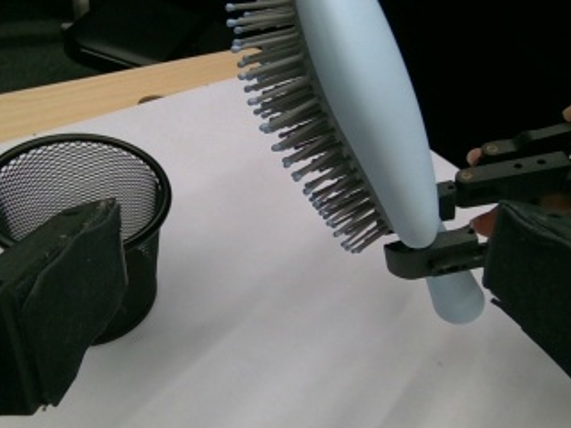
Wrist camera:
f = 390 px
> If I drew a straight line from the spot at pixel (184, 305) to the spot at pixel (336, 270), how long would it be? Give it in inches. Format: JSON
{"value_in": 5.2}
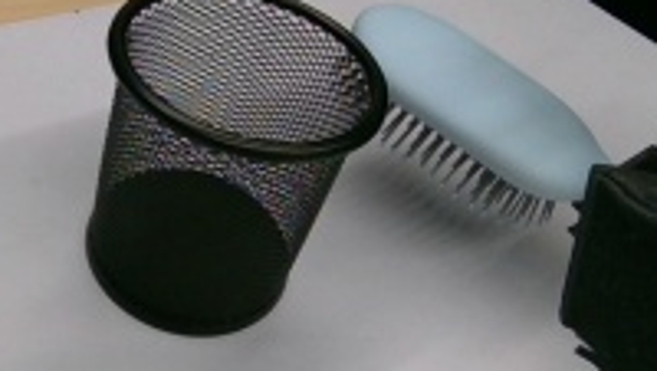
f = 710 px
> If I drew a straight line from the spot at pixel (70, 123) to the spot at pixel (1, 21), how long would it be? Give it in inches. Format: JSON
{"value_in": 4.5}
